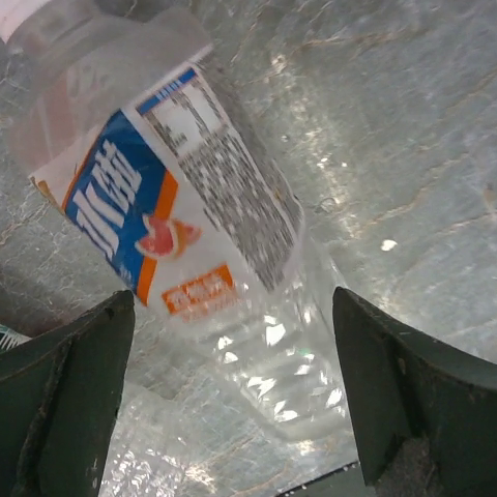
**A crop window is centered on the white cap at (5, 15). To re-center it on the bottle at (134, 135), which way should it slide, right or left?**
Right

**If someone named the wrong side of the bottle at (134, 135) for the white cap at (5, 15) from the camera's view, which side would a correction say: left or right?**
Left

